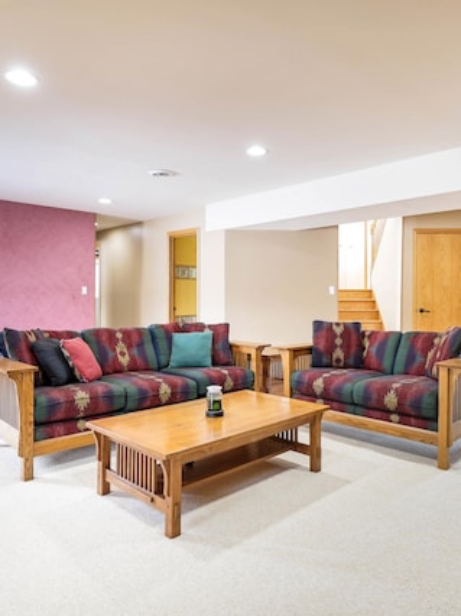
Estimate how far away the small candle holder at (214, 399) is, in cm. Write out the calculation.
Opposite edges: (214, 384), (214, 417)
Real size ~ 19.2 cm
Size in pixels = 417 - 384 = 33 px
Focal length ~ 480 px
Depth = focal length * real size / size in pixels = 480 * 19.2 / 33 = 279.3 cm
